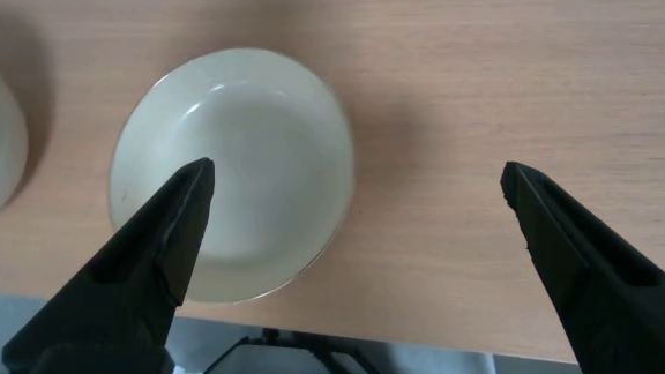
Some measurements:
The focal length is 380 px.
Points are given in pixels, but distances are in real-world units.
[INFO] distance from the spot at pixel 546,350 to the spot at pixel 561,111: 5.0 inches
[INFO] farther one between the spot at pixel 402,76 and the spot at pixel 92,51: the spot at pixel 92,51
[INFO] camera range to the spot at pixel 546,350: 7.2 inches
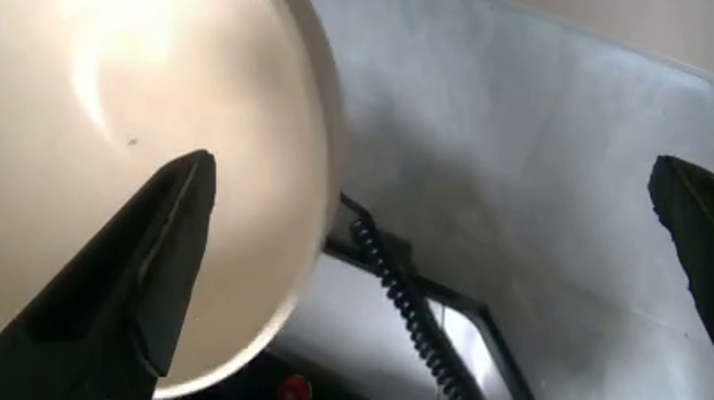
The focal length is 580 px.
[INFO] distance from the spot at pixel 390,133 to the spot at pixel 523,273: 9.0 inches
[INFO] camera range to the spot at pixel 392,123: 27.6 inches
